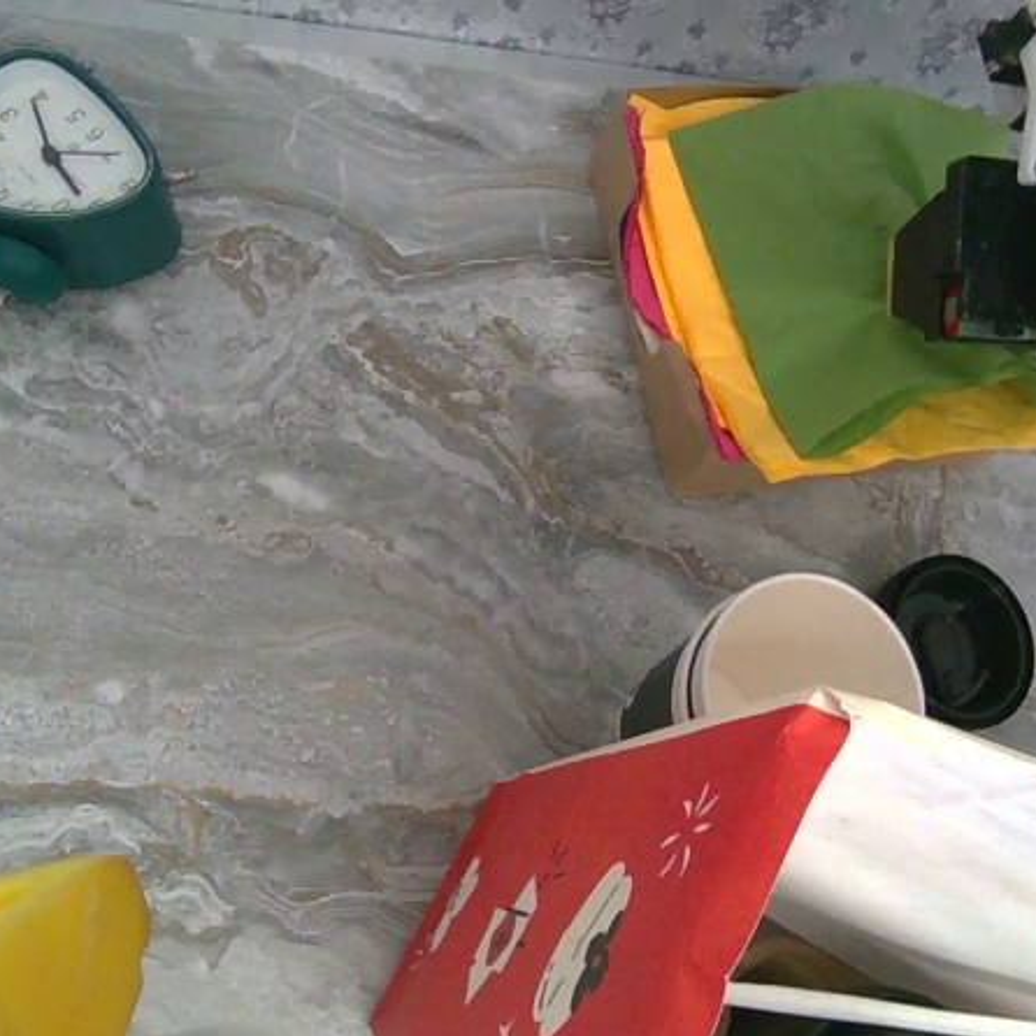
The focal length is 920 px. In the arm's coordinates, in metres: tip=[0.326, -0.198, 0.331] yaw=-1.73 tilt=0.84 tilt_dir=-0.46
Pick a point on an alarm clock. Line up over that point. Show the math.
Alarm clock: at (38, 159)
Going straight down, the gripper lands at: (357, 889)
Offset right in the image ≈ -0.158 m
Offset up in the image ≈ 0.286 m
Image right, in the arm's axes = (cos(yaw), sin(yaw)) = (cos(-1.73), sin(-1.73)) = (-0.159, -0.987)
Image up, in the arm's axes = (-sin(yaw), cos(yaw)) = (0.987, -0.159)
Move = offset right × image right + offset up × image up = -0.158 × (-0.159, -0.987) + 0.286 × (0.987, -0.159) = (0.307, 0.110) m
Goal = tip + move = (0.326, -0.198) + (0.307, 0.110) = (0.633, -0.088) m
Length of the move = √(0.307² + 0.110²) = 0.326 m
Lined up to begin with (within 0.02 m)? 0.326 ≥ 0.02, so no
